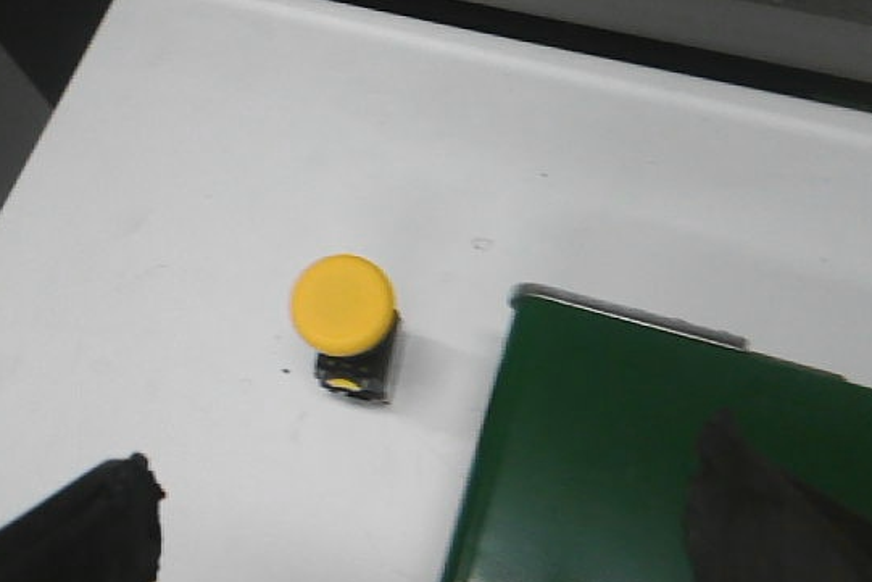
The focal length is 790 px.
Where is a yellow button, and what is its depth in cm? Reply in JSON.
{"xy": [342, 302], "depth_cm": 27.9}
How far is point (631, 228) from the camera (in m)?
0.363
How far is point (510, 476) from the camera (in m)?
0.260
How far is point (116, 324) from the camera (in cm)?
36.3
